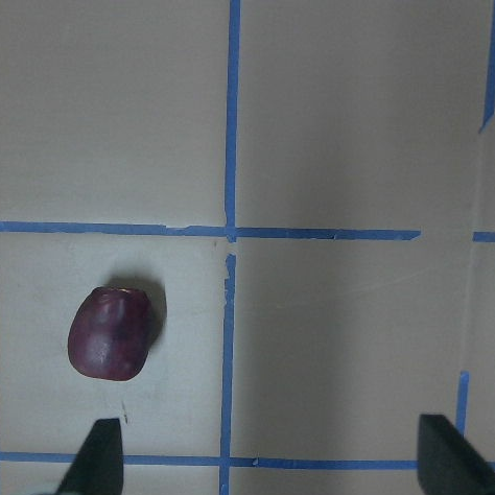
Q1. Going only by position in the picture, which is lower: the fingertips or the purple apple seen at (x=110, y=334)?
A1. the fingertips

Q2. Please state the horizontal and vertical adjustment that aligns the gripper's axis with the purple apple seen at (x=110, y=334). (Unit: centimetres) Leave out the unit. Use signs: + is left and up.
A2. (+11.9, -4.4)

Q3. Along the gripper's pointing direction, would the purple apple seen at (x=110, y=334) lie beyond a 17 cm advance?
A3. yes

